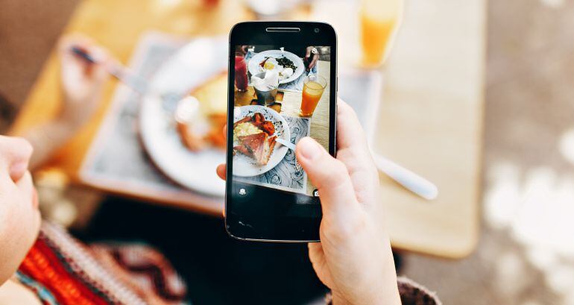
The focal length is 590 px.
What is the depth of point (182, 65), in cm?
53.5
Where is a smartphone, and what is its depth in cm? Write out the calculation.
Position in the image: (276, 126)
Edge pixels: (267, 239), (286, 21)
Apparent span = √((286 − 267)² + (239 − 21)²) = 219 px
Physical span ≈ 14.2 cm
Distance = focal length × physical span ÷ apparent span = 590 × 14.2 ÷ 219 = 38.3 cm
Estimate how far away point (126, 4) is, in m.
0.57
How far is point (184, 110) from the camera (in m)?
0.51
